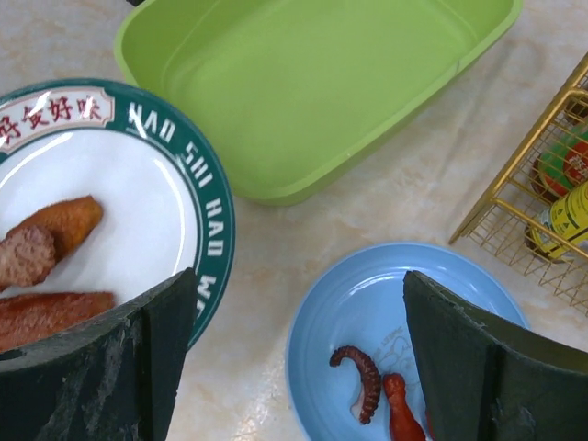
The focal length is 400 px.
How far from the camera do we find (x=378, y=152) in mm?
409

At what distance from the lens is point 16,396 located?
57 millimetres

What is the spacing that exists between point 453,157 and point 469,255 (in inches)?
4.09

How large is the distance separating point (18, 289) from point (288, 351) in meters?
0.192

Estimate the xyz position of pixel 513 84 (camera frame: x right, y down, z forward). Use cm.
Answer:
(23.9, -14.8, 42.0)

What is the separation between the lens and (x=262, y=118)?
17.23 inches

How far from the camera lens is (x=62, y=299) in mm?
234

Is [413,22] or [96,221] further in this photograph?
[413,22]

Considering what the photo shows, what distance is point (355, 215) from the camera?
0.388m

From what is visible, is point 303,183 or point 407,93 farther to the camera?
point 407,93

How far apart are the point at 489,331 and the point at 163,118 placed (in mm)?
226

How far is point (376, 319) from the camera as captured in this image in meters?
0.346

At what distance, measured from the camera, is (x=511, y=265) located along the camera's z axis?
1.158 feet

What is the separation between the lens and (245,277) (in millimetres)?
379

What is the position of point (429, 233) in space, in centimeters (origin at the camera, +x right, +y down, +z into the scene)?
(12.9, 1.3, 37.3)

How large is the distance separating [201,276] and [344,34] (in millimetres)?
362

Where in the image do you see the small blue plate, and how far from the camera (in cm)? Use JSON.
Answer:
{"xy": [352, 312], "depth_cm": 35.0}

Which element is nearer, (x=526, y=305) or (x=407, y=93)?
(x=526, y=305)
